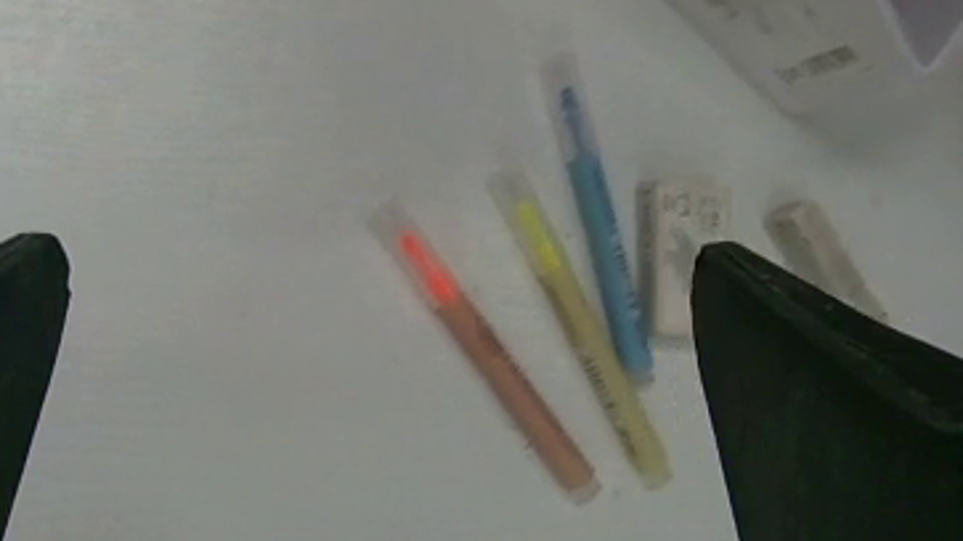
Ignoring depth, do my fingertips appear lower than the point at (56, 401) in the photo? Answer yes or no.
no
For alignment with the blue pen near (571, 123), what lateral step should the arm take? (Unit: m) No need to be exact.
0.06 m to the right
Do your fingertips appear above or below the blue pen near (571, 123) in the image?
below
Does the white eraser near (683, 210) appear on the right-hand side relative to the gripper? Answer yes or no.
yes
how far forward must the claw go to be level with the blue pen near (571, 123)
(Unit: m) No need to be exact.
approx. 0.16 m
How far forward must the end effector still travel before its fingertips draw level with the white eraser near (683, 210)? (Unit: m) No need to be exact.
approx. 0.13 m
